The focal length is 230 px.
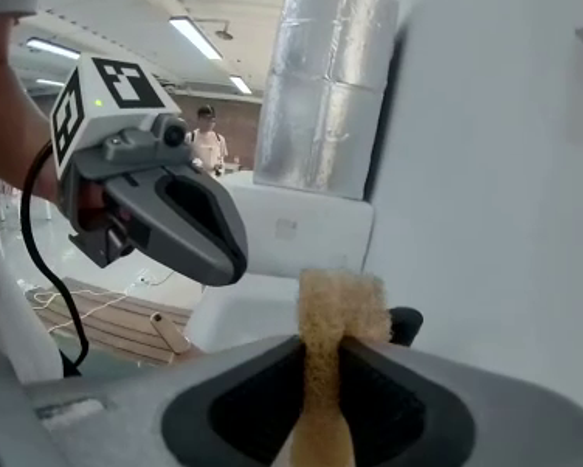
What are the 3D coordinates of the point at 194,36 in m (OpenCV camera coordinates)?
(-1.206, -2.232, 2.136)

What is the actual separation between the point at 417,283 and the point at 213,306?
0.443 meters

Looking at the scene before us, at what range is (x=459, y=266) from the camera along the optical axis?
0.996ft

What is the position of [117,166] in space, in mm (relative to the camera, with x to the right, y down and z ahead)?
(-117, -42, 137)

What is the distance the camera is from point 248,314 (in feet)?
1.855

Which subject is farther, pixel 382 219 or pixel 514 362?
pixel 382 219

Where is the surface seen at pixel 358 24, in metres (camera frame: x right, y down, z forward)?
(0.190, -0.656, 0.549)

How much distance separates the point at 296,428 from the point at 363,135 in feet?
2.390

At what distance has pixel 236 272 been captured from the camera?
149 millimetres

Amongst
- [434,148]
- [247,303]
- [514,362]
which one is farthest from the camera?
[247,303]

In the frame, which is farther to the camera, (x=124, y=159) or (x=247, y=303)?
(x=247, y=303)

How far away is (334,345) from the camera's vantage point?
100 mm

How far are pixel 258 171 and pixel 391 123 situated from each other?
1.449 ft

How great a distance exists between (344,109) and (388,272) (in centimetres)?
49.7

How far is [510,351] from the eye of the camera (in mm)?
185

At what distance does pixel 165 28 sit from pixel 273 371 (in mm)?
4150

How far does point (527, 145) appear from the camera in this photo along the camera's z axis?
0.612ft

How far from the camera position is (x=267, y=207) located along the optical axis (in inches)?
26.68

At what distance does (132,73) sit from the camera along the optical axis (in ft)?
0.485

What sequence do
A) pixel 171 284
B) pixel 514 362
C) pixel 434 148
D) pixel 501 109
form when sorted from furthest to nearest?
pixel 171 284
pixel 434 148
pixel 501 109
pixel 514 362

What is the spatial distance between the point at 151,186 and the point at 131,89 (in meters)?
0.079

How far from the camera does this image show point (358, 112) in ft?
2.112

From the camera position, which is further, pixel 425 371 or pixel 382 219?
pixel 382 219
